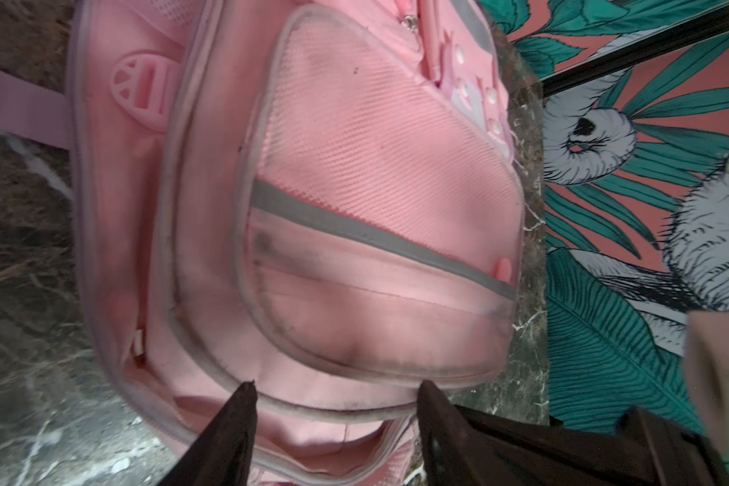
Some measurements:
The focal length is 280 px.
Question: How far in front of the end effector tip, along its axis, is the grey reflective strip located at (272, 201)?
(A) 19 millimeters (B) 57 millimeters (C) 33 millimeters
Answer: C

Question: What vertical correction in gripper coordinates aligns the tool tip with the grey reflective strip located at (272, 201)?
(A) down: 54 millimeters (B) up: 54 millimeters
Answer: B

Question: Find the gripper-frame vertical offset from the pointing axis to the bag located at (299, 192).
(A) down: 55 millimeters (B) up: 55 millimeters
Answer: B

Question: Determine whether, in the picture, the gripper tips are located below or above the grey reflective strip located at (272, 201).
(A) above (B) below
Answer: B

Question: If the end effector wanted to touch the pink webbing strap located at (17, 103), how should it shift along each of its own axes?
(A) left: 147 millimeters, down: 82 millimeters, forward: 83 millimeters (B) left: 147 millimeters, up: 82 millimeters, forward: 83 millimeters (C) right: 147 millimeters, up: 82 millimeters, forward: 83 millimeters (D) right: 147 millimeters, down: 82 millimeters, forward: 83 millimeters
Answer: B

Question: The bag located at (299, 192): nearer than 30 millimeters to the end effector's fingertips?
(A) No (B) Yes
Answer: A

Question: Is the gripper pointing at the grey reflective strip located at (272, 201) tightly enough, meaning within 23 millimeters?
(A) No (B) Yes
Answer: A

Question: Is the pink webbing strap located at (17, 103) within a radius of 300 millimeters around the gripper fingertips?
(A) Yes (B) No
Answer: A

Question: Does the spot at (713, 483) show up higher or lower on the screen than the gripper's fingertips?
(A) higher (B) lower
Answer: B

